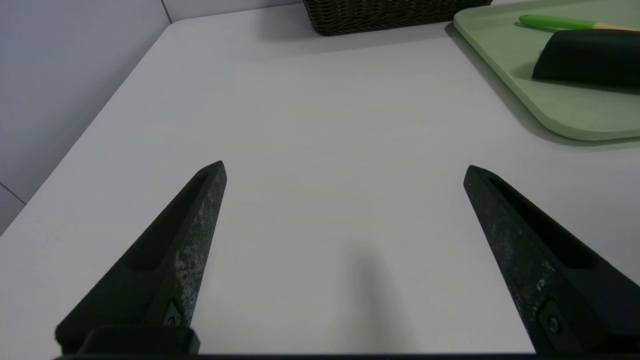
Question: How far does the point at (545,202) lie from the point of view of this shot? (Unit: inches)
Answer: approximately 8.1 in

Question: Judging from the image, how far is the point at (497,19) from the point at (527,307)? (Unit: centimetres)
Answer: approximately 43.1 cm

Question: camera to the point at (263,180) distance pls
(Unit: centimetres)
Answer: approximately 24.9 cm

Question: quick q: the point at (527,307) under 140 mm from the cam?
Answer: yes

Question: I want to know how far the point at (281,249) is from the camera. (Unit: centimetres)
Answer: approximately 20.3 cm

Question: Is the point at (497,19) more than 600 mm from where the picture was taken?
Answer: no

